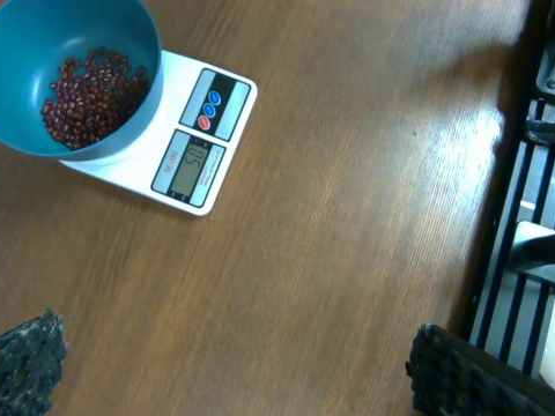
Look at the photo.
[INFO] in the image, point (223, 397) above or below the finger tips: below
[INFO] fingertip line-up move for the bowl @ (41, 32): 0.196 m left, 0.067 m up
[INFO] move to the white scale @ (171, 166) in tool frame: 0.072 m left, 0.055 m down, 0.284 m forward
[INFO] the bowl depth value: 0.360 m
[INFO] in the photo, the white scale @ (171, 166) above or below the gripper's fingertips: above
